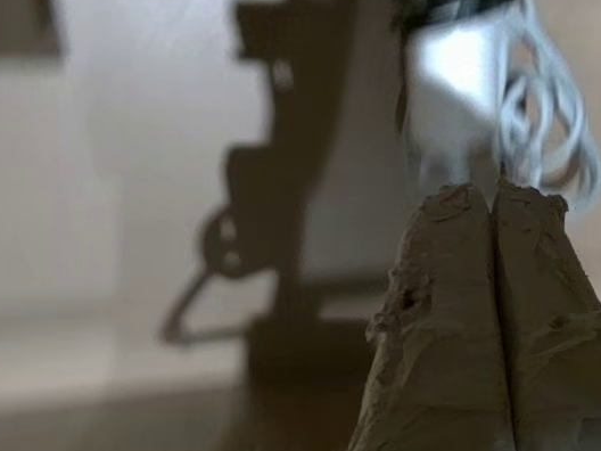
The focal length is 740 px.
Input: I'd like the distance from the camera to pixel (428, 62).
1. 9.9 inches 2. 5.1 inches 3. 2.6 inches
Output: 1
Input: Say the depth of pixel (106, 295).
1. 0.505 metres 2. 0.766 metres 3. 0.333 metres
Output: 3
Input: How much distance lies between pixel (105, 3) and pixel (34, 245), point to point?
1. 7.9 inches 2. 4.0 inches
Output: 2
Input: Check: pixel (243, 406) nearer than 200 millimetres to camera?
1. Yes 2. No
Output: 2
